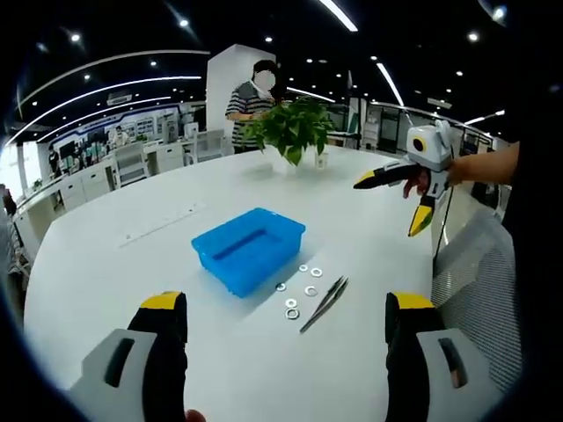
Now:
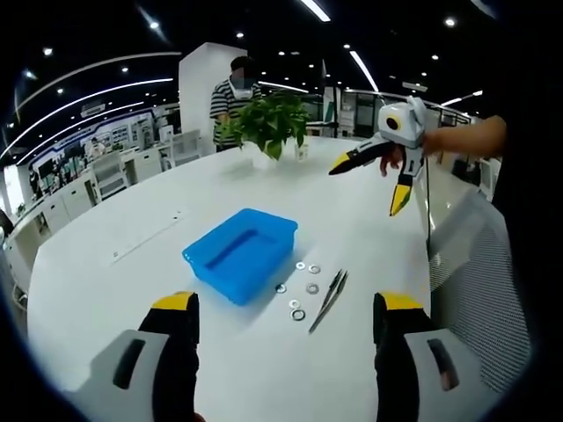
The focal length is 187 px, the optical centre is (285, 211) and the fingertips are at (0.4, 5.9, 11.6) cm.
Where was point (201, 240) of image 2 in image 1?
[211, 232]
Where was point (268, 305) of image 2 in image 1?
[266, 301]
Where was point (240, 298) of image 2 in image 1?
[241, 291]
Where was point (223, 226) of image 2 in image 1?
[233, 221]
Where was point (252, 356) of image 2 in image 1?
[242, 347]
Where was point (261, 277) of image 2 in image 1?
[264, 273]
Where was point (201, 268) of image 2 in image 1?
[207, 259]
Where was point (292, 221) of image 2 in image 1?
[300, 224]
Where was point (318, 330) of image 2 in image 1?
[310, 331]
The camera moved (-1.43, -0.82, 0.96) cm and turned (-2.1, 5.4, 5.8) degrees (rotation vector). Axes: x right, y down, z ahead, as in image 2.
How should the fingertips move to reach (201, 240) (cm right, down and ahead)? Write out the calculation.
Same point in image 1: (211, 232)
Lens distortion: small
With the camera's turn undone = (211, 232) rotated by (2.1, -5.4, -5.8) degrees = (192, 234)
Parallax in x = 192 - 201 = -9 px, too small to triangulate
Estimated depth ≈ 28.4 cm
Right of the camera ≈ -13.9 cm
Down from the camera ≈ 4.7 cm
Offset = (right, down, depth) - fingertips = (-13.9, 4.7, 28.4) - (0.4, 5.9, 11.6) = (-14.3, -1.2, 16.8) cm
Between the fingers? no
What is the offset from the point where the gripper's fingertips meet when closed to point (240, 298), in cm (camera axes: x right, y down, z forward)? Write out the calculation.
Same point in image 1: (241, 291)
Lens distortion: small
With the camera's turn undone = (241, 291) rotated by (2.1, -5.4, -5.8) degrees = (231, 290)
Parallax in x = 231 - 240 = -9 px, too small to triangulate
Estimated depth ≈ 22.2 cm
Right of the camera ≈ -5.9 cm
Down from the camera ≈ 11.4 cm
Offset = (right, down, depth) - fingertips = (-5.9, 11.4, 22.2) - (0.4, 5.9, 11.6) = (-6.3, 5.5, 10.6) cm
Between the fingers? no
